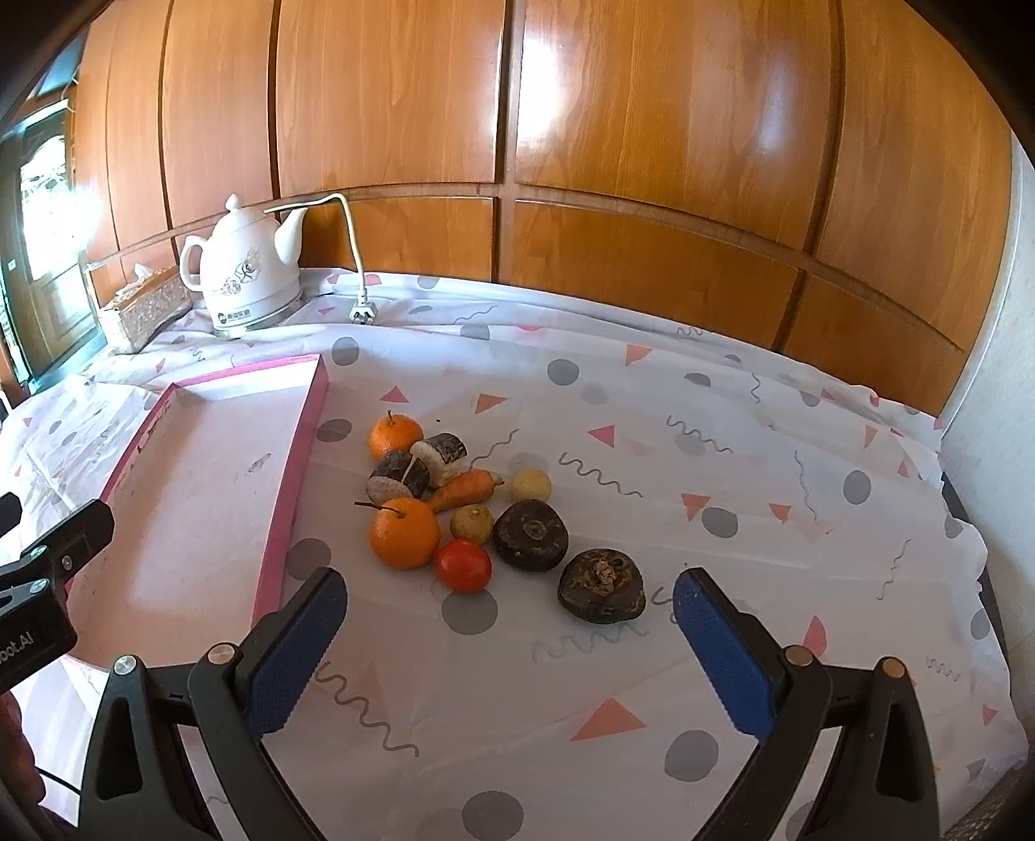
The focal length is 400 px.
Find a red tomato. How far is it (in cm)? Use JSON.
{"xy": [461, 561], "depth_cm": 20.6}
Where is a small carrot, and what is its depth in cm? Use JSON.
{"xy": [472, 486], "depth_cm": 25.5}
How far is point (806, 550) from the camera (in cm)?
23.9
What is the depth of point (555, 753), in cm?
14.6
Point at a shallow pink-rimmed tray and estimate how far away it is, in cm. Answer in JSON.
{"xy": [202, 489], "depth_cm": 24.1}
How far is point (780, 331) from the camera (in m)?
0.42
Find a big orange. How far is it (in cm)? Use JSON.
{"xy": [404, 530], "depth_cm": 20.7}
